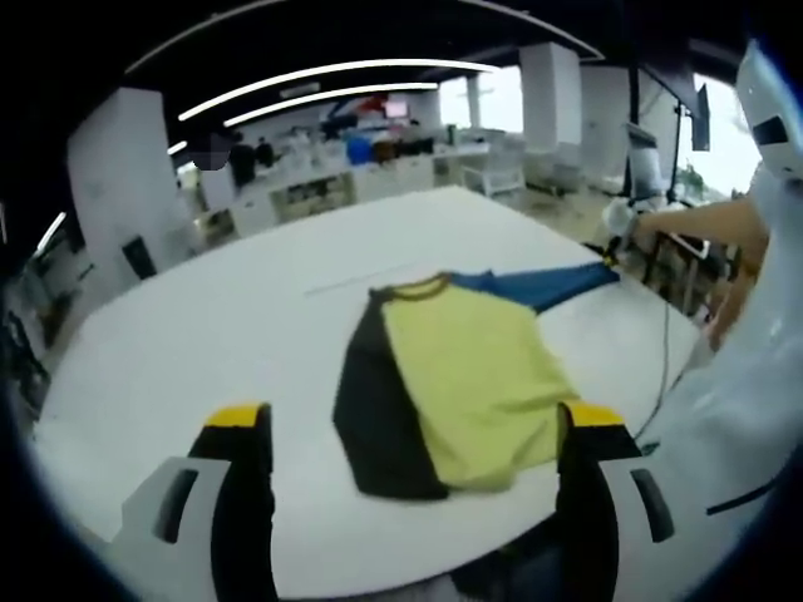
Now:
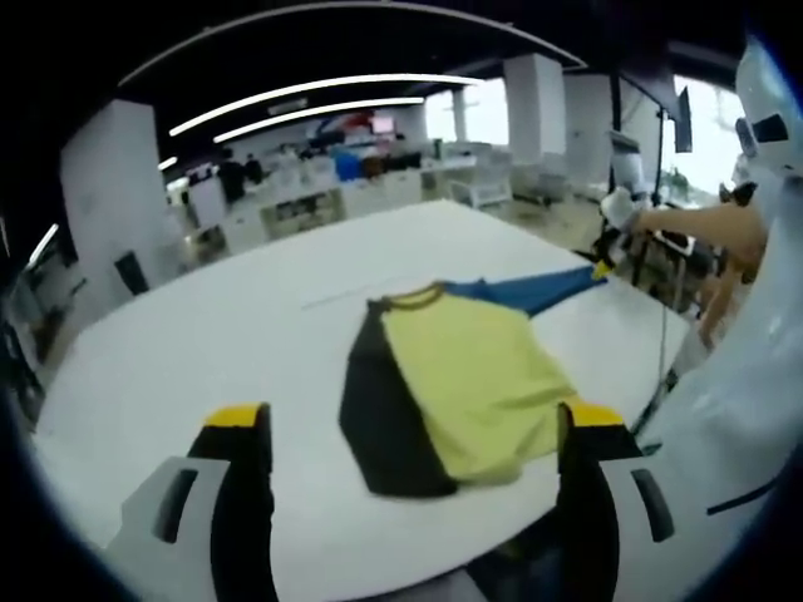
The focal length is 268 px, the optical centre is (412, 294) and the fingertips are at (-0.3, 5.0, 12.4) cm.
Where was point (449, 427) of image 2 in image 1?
[445, 430]
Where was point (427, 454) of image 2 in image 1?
[421, 456]
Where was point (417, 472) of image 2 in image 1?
[410, 474]
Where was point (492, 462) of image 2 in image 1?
[486, 470]
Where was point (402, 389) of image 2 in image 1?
[399, 387]
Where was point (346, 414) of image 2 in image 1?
[341, 411]
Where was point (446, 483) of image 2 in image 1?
[438, 488]
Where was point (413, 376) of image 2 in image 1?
[411, 373]
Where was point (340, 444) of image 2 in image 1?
[334, 443]
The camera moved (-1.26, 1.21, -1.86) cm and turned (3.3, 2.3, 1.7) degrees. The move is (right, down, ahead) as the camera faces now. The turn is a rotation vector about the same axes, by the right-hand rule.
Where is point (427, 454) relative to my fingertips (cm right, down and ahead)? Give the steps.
In image 1: (421, 456)
Lens distortion: noticeable, but triangulation still works here
Without the rotation = (421, 456) rotated by (-3.3, -2.3, -1.7) degrees = (416, 478)
Shift in y = 478 - 454 = 24 px
Pixels from centre = 478 - 294 = 184 px
Depth = (focal length * move down - pixels from centre * move ahead) / shift = (268 * 1.21 - 184 * (-1.86)) / 24 = (324.28 - (-342.24)) / 24 = 666.52 / 24 = 27.8 cm
Right of the camera: about 1.8 cm
Down from the camera: about 19.1 cm
From the fingertips = (right, down, depth) - fingertips = (1.8, 19.1, 27.8) - (-0.3, 5.0, 12.4) = (2.1, 14.1, 15.4) cm
Between the fingers? no
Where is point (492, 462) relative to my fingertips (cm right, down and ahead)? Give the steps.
In image 1: (486, 470)
Lens distortion: too large to triangulate
Estimated depth: about 24.9 cm
Right of the camera: about 9.0 cm
Down from the camera: about 18.9 cm
From the fingertips = (right, down, depth) - fingertips = (9.0, 18.9, 24.9) - (-0.3, 5.0, 12.4) = (9.3, 13.9, 12.5) cm
Between the fingers? no
